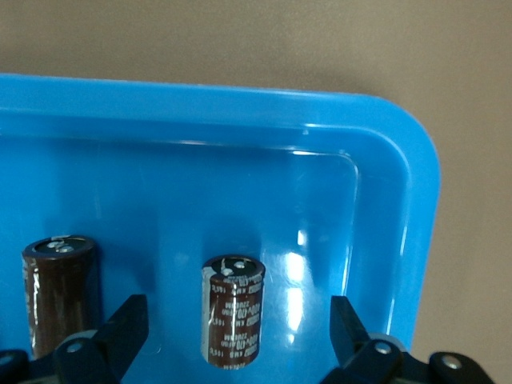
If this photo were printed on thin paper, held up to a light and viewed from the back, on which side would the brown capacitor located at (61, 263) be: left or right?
right

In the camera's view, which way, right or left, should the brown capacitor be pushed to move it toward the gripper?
right

